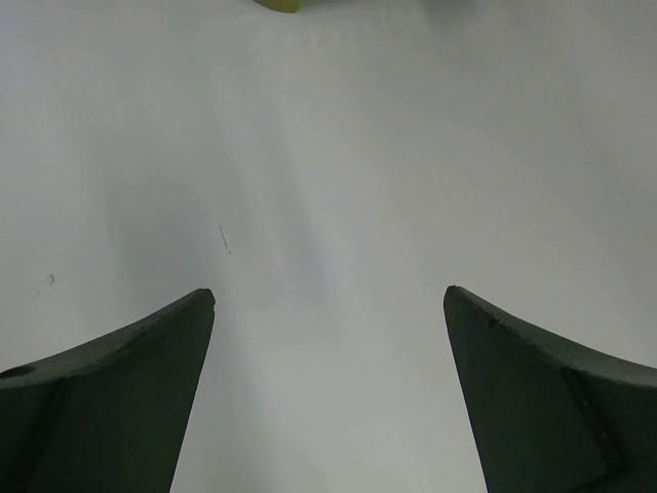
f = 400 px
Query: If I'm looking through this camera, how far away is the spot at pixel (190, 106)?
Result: 34.2 centimeters.
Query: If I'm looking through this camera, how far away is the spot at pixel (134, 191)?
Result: 33.3 centimeters.
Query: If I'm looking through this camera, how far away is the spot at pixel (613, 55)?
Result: 40.4 centimeters.
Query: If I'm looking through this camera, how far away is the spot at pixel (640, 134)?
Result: 40.2 centimeters.
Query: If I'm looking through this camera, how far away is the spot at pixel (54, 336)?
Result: 31.9 centimeters.
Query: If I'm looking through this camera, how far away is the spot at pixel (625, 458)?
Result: 6.1 centimeters.
